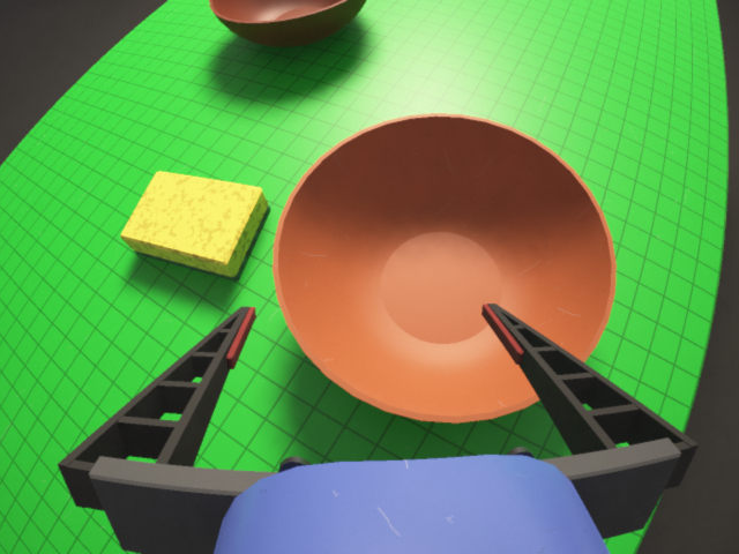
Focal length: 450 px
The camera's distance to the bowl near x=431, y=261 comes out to twenty-nine centimetres.
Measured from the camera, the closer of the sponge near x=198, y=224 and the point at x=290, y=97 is the sponge near x=198, y=224.
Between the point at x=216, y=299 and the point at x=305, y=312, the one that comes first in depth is the point at x=305, y=312.
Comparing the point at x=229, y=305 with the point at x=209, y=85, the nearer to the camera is the point at x=229, y=305.
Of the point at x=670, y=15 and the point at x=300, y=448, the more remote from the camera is the point at x=670, y=15.
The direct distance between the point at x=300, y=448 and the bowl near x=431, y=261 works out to fourteen centimetres.
